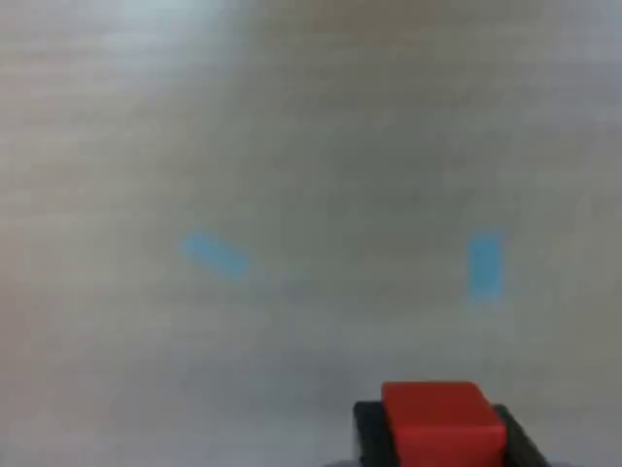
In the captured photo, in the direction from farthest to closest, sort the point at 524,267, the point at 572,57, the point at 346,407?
the point at 346,407, the point at 524,267, the point at 572,57

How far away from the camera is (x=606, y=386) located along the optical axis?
0.219m

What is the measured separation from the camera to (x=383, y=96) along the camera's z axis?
193 mm

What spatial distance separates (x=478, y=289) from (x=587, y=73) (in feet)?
0.257

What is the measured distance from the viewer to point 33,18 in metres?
0.195

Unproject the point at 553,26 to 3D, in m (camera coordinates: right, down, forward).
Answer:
(0.074, -0.064, 0.183)

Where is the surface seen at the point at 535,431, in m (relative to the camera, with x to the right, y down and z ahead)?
(0.085, 0.074, 0.227)

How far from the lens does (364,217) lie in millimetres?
206

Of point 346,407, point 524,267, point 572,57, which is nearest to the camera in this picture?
point 572,57

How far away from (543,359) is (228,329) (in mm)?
116

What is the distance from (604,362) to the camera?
216mm

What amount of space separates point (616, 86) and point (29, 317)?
221 mm

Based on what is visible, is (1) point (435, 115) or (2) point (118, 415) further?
(2) point (118, 415)

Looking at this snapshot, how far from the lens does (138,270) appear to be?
0.719 ft

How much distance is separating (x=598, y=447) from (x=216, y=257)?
16.1 cm

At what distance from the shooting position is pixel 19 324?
23.0cm

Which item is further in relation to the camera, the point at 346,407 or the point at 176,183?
the point at 346,407

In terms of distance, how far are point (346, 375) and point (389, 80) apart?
0.109 meters

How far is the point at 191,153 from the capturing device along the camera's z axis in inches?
8.03

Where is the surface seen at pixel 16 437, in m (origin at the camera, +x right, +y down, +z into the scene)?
(-0.120, 0.083, 0.246)

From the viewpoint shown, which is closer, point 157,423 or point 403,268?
point 403,268

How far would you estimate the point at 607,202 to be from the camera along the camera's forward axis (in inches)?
7.82

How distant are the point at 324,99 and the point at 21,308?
13.9 centimetres
